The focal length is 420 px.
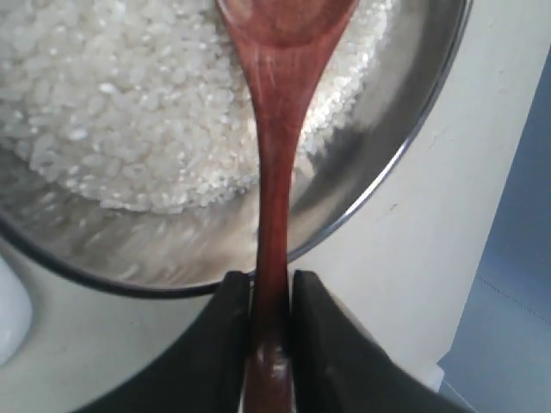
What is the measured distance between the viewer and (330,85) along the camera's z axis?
0.476ft

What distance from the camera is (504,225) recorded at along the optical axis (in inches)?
30.63

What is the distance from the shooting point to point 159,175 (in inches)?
4.78

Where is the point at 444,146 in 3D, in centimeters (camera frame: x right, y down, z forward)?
(12.4, -3.1, 31.0)

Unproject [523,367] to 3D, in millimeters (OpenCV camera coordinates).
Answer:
(494, 356, 850)

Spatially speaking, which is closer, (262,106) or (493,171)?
(262,106)

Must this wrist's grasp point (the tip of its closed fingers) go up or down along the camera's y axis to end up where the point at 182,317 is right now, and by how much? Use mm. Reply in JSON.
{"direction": "down", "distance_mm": 37}

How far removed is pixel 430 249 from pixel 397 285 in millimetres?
45

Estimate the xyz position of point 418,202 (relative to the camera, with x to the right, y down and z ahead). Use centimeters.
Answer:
(11.2, 1.1, 33.1)

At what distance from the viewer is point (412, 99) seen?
0.142 meters

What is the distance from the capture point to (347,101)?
0.488 ft

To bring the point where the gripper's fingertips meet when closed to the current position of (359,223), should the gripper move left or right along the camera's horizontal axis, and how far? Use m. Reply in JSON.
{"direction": "right", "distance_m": 0.059}

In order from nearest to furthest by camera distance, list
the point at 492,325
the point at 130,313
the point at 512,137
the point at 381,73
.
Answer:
the point at 381,73
the point at 130,313
the point at 512,137
the point at 492,325

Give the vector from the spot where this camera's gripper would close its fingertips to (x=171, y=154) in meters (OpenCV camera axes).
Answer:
(-0.029, -0.042, 0.001)

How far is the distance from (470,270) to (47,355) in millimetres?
463

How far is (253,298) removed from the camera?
0.354 ft

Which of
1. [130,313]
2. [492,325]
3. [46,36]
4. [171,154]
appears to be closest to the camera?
[46,36]

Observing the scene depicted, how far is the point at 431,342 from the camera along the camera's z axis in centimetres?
56.4

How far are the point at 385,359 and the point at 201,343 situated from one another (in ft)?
0.111

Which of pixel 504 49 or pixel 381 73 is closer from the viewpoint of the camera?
pixel 381 73

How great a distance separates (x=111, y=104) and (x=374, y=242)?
25.2 centimetres

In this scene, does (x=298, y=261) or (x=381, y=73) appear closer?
(x=381, y=73)

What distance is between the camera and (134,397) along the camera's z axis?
6.1cm

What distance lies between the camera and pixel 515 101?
34.6 centimetres

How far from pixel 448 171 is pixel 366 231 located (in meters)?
0.090

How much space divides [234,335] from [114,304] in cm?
12.9

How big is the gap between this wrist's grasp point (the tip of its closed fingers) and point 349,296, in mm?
236
